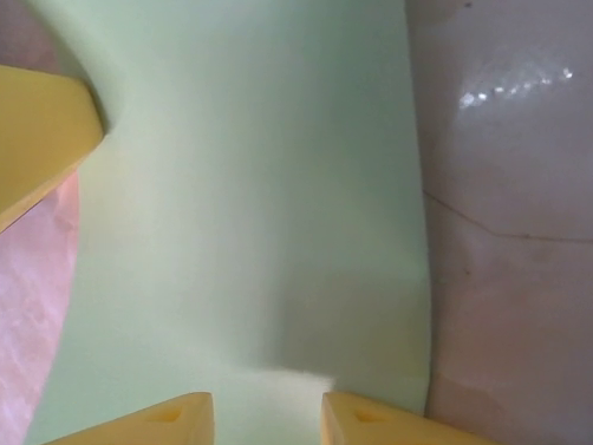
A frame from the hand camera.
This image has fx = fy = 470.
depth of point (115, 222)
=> 116 mm
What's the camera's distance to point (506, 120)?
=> 62 mm
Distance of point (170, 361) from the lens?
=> 122 mm
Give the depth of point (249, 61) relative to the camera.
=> 80 mm
